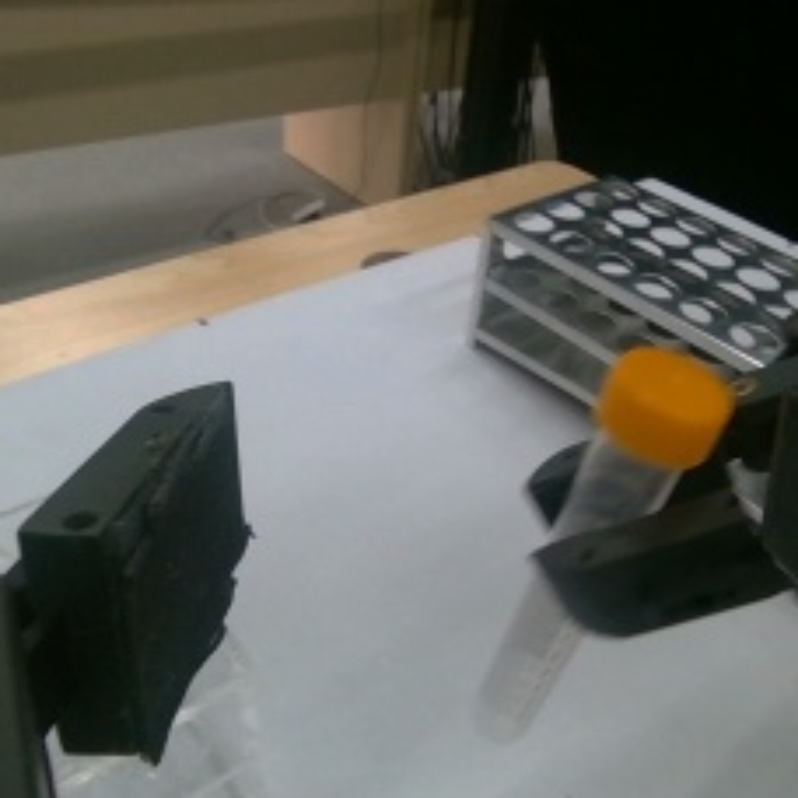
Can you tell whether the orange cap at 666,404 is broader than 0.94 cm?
yes

